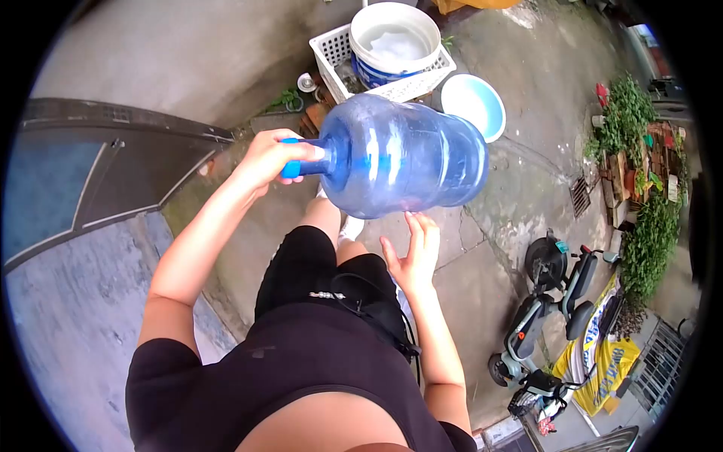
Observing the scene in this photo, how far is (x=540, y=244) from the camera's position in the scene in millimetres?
1468

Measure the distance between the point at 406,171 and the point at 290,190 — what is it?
4.104 ft

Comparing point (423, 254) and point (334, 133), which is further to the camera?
point (423, 254)

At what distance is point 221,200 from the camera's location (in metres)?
0.244

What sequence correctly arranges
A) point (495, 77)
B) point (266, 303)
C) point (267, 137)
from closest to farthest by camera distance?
point (267, 137) → point (266, 303) → point (495, 77)

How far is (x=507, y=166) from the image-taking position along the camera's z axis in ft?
4.390

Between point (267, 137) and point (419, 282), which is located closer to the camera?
point (267, 137)

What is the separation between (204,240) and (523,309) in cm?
195.8

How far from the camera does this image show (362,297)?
0.461m

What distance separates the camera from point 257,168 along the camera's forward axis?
0.249 m

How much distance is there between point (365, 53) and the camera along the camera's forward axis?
591 millimetres

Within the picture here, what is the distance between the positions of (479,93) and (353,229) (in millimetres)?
1062

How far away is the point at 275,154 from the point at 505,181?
162.6 cm

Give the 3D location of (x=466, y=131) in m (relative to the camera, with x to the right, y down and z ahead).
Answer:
(0.198, -0.178, 0.355)

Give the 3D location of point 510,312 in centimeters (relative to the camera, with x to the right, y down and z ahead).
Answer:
(140.5, 74.8, 166.4)

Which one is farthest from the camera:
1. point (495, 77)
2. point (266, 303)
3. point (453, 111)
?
point (495, 77)

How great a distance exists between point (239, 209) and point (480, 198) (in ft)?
4.939

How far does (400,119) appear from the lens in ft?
0.907

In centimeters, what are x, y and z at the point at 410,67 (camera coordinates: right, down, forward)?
(17.7, -53.7, 60.6)

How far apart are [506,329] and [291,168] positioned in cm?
231.2

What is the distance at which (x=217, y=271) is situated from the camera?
57.99 inches

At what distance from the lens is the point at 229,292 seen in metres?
1.542

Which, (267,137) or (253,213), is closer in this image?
(267,137)
